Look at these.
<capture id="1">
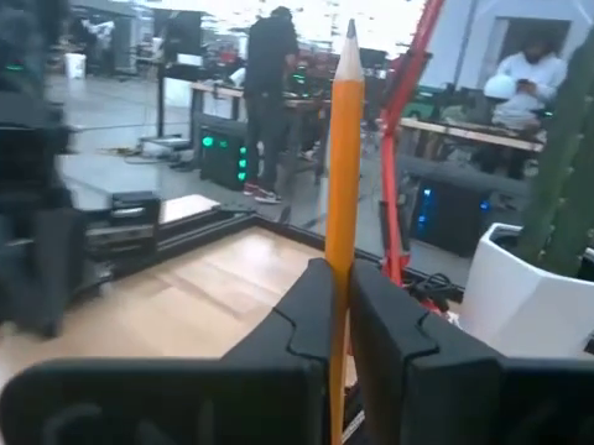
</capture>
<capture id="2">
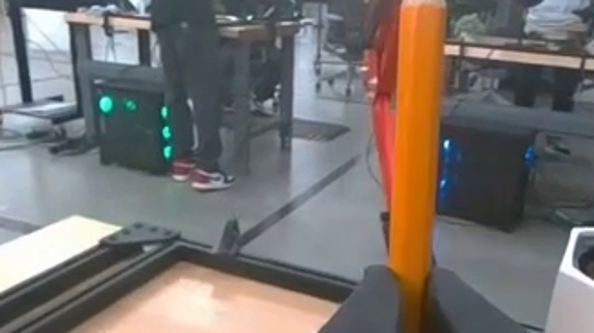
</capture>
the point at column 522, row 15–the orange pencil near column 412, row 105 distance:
3.572 m.
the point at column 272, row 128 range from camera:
4.087 m.
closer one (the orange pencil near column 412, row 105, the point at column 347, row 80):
The orange pencil near column 412, row 105.
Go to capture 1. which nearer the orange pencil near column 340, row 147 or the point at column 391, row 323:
The point at column 391, row 323.
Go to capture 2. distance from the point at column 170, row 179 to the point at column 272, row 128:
0.915 m.
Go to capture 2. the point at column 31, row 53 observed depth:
4.659 m.
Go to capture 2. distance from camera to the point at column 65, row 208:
2.962 m.
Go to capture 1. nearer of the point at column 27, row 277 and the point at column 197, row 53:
The point at column 27, row 277.
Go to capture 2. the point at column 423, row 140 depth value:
0.104 m.
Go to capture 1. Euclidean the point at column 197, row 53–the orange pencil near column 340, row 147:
4.225 m.
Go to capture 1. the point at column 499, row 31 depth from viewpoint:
3.700 m.
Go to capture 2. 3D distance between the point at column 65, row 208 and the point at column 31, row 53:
2.169 m.
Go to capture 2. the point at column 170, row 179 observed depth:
3.444 m.
